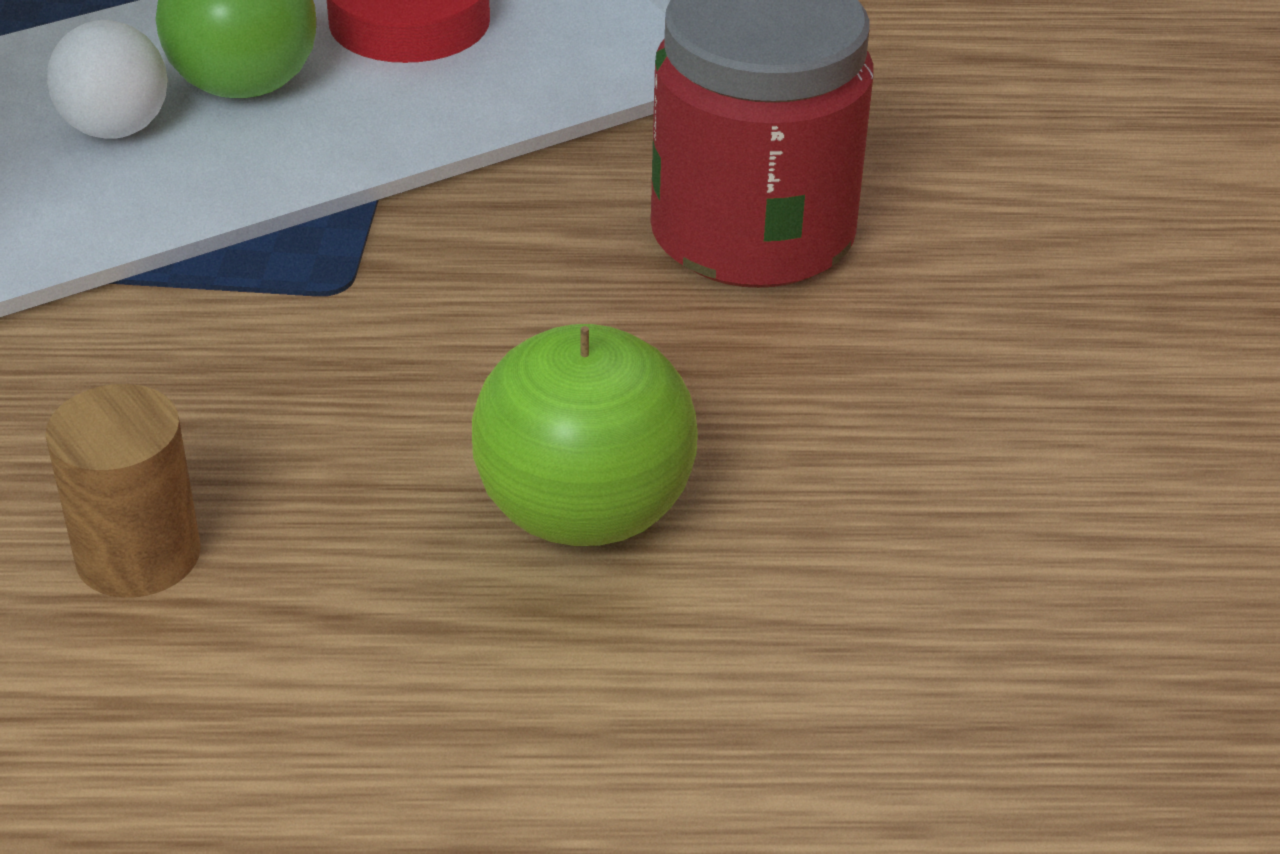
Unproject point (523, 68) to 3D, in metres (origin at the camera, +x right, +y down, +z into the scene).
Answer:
(-0.049, -0.150, 0.857)

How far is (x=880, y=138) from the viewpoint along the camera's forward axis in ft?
2.753

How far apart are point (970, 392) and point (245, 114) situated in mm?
317

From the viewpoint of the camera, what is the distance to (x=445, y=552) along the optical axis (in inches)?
25.77

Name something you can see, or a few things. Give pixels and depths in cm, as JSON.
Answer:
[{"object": "ball", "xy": [107, 79], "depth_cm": 78.0}]

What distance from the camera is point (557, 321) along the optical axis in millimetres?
745

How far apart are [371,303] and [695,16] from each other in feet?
0.515

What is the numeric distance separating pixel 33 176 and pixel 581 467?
30.1cm

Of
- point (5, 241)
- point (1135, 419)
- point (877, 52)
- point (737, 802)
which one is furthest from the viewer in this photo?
point (877, 52)

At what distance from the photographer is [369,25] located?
33.47 inches

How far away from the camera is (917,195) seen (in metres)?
0.809

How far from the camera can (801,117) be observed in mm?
709

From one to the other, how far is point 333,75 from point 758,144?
0.730ft

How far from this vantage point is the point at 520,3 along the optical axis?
0.898 metres

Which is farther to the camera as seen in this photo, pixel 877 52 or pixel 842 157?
pixel 877 52

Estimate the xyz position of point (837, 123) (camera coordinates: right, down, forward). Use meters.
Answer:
(0.069, -0.106, 0.717)

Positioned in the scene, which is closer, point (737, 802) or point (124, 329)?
point (737, 802)

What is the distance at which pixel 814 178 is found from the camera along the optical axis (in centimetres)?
72.8
